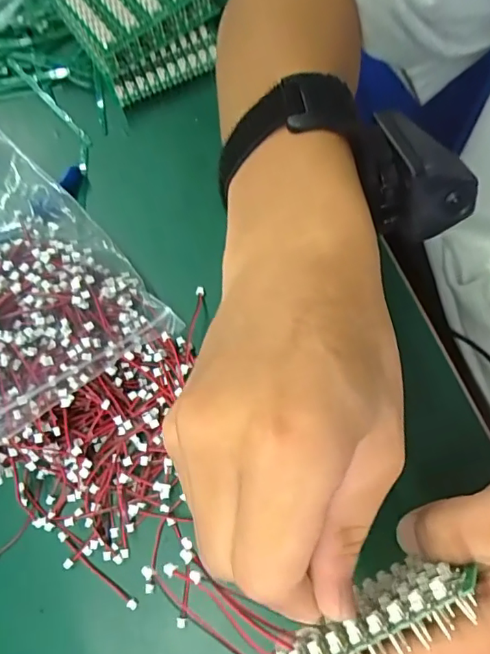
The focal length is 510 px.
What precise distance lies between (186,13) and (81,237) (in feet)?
0.542

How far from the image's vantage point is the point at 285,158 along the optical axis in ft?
0.647

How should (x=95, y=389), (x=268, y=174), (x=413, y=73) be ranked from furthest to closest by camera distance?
(x=413, y=73) > (x=95, y=389) > (x=268, y=174)

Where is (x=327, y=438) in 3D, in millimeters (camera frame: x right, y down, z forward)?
(20, 28, 121)

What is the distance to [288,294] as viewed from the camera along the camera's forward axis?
0.512 ft

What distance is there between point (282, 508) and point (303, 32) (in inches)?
10.42

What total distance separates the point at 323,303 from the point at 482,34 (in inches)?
9.30

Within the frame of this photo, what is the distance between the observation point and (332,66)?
31.4cm

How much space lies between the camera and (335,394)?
12.9 cm

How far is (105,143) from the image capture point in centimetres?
36.4

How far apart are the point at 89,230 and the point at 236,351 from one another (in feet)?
0.698

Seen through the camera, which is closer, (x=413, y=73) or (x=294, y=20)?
(x=294, y=20)

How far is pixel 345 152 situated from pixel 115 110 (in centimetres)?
22.2

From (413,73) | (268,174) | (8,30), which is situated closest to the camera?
(268,174)

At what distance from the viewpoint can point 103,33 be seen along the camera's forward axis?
347 millimetres

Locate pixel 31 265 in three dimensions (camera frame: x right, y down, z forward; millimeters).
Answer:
(-119, -32, 290)

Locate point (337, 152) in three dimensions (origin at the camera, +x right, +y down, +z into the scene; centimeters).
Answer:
(3.4, -6.2, 19.3)

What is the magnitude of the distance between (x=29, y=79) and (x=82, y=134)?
63 mm

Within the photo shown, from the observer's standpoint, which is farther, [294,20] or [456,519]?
[294,20]

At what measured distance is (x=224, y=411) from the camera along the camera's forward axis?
0.418ft

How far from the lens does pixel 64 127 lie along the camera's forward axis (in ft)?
1.191

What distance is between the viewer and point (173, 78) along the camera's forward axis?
36.0cm

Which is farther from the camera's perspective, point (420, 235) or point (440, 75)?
point (440, 75)
